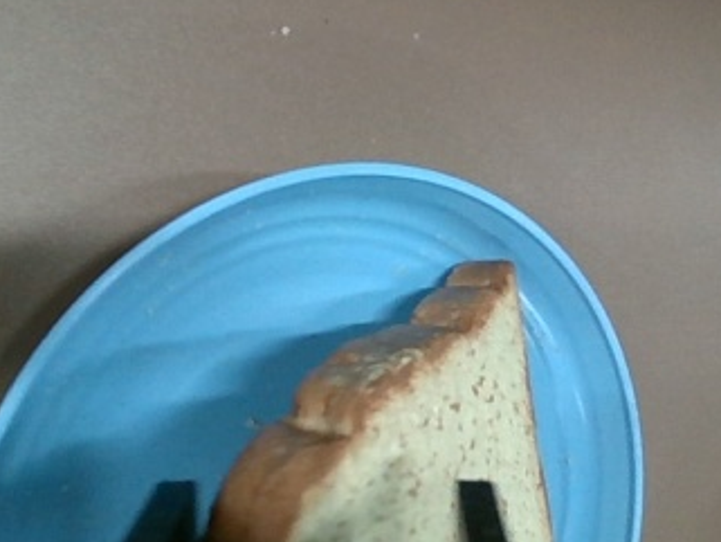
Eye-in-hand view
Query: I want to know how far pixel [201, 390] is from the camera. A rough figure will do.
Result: Approximately 23 cm.
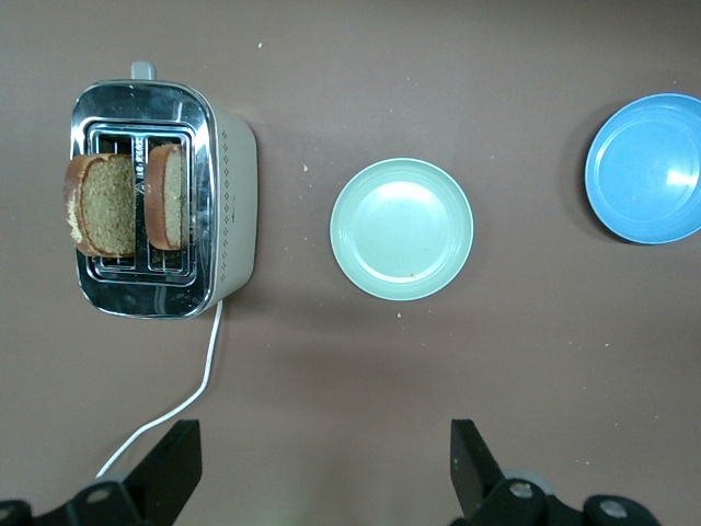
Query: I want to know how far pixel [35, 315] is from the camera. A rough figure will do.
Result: Approximately 65 cm.
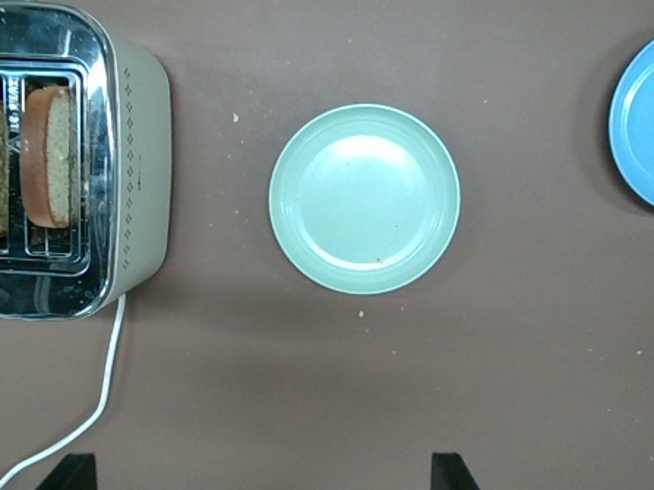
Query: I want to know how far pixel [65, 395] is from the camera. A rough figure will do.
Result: Approximately 64 cm.
